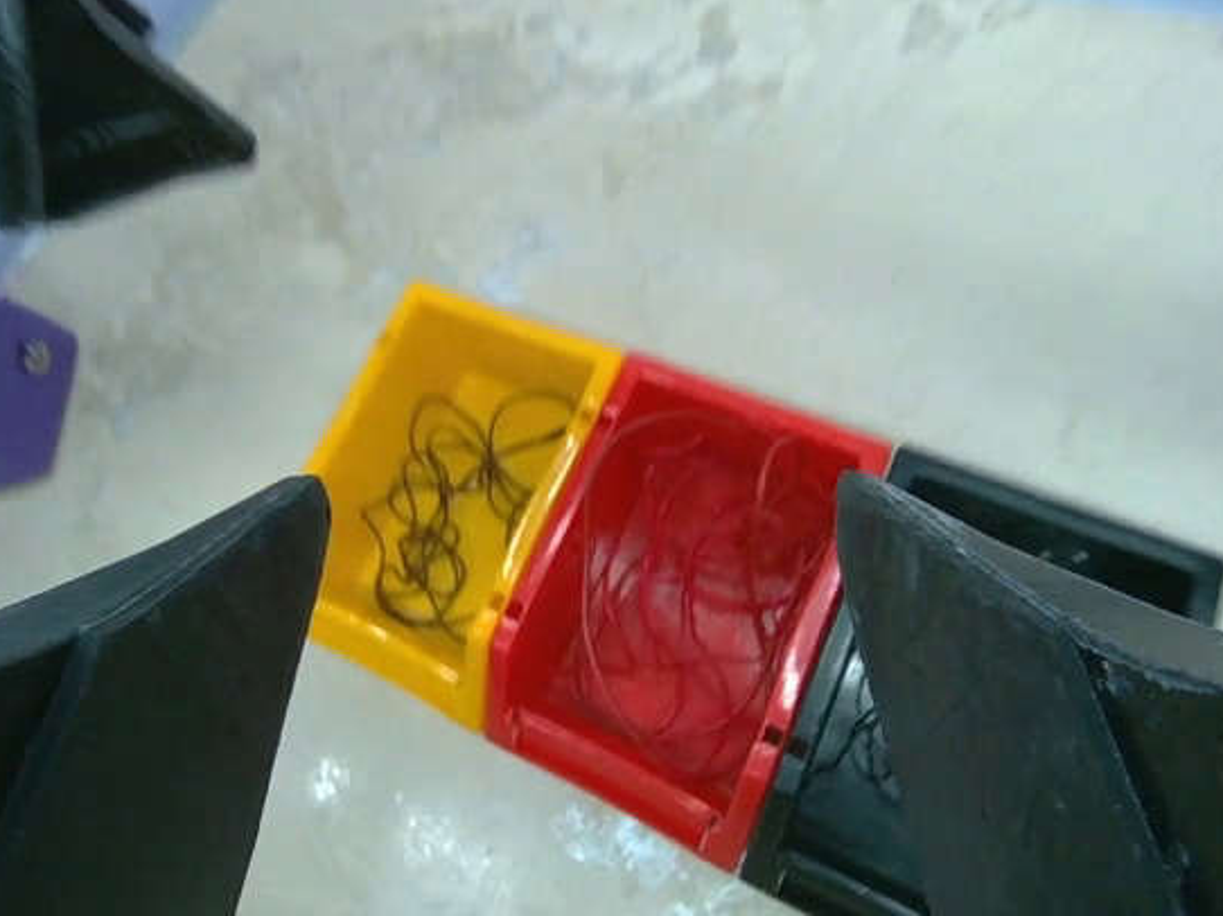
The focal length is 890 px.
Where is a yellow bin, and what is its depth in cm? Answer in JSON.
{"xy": [454, 441], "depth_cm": 48.4}
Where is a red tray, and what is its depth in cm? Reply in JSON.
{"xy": [544, 718], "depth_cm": 38.3}
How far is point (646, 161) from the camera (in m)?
0.531
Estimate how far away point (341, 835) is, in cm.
42.5
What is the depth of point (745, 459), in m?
0.412
